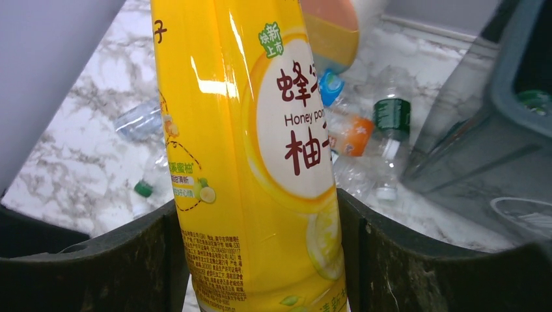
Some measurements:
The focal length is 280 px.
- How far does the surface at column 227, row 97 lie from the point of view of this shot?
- About 8.3 cm
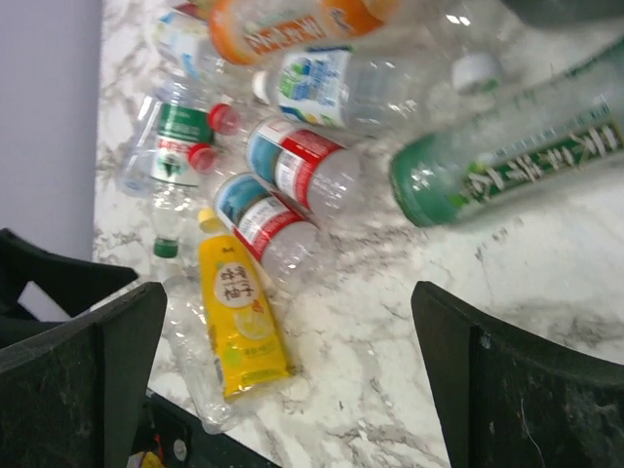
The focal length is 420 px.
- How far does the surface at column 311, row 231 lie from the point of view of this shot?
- About 39.1 cm
